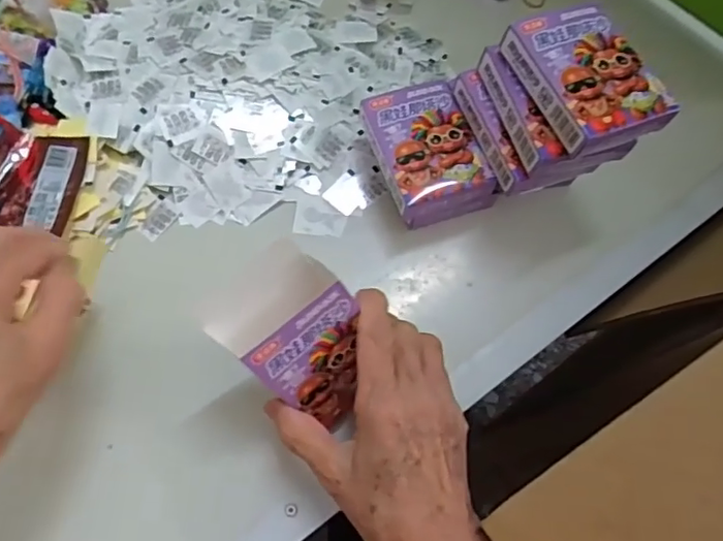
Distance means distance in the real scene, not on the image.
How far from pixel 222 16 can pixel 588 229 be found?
1.065 feet

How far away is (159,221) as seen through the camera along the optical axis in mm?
422

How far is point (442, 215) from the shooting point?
42.5cm

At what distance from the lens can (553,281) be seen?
1.425 feet

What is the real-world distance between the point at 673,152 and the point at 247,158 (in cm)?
32.7

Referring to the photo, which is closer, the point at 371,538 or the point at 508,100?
the point at 371,538

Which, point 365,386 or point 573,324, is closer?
point 365,386

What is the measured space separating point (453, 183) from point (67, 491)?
0.31 meters

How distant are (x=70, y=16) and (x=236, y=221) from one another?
21.5cm

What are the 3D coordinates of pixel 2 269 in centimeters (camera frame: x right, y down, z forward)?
(-17.6, 0.0, 28.2)

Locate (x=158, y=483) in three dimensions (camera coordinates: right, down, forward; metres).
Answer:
(-0.123, 0.129, 0.357)

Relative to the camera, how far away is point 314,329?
12.40 inches

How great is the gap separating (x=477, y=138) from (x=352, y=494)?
24.2 cm

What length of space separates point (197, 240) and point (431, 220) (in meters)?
0.17

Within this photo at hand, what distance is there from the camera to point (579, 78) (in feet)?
1.14

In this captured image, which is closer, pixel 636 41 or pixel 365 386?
pixel 365 386

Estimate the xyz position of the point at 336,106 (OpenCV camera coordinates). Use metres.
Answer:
(-0.020, -0.126, 0.452)

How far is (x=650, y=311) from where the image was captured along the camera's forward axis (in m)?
0.37

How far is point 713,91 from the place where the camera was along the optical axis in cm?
49.7

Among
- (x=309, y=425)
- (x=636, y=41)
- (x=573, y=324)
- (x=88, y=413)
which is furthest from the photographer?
(x=636, y=41)

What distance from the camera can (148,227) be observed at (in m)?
0.42

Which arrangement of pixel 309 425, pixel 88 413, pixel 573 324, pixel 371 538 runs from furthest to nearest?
pixel 573 324, pixel 88 413, pixel 309 425, pixel 371 538

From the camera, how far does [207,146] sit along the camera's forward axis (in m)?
0.42
